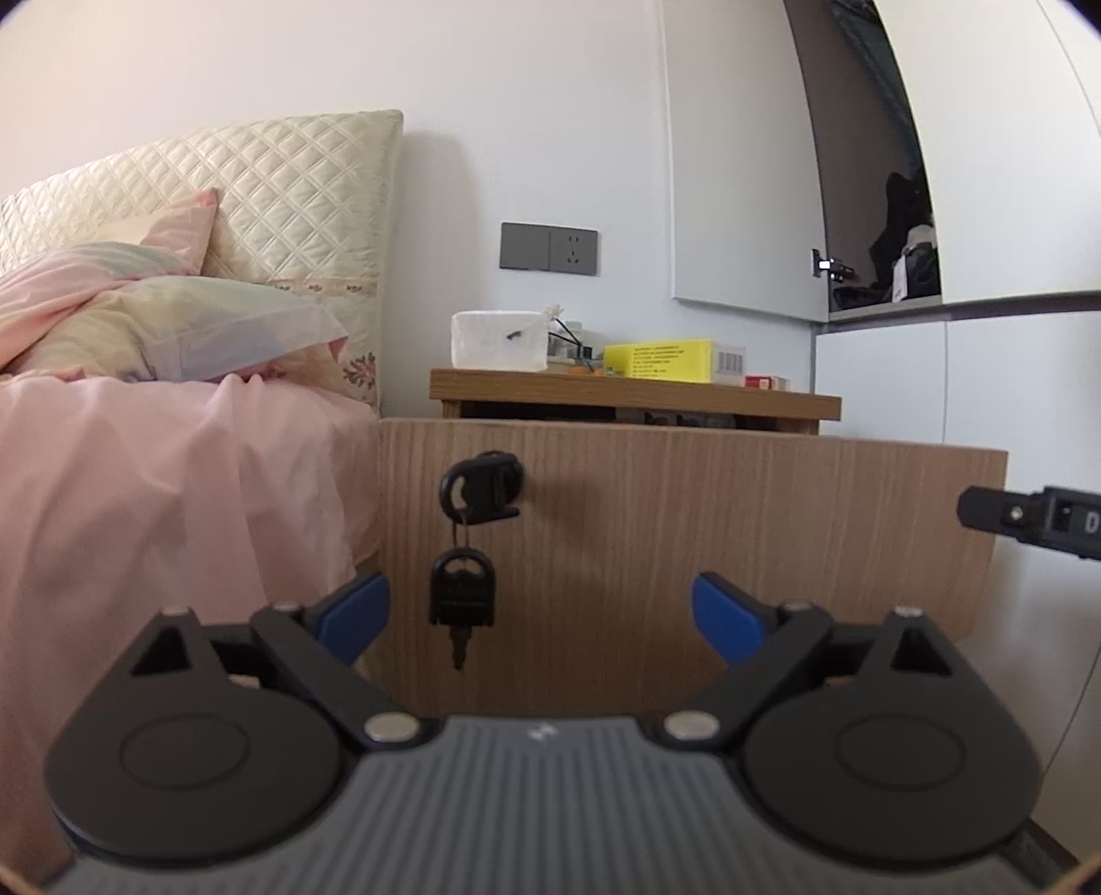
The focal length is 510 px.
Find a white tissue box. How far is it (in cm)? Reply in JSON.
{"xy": [487, 340], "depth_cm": 46.4}
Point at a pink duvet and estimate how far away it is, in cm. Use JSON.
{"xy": [231, 498], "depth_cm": 21.5}
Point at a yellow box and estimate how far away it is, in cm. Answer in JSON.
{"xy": [682, 359], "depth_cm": 46.6}
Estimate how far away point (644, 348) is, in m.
0.516
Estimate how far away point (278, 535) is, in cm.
28.0
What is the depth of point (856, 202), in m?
0.894
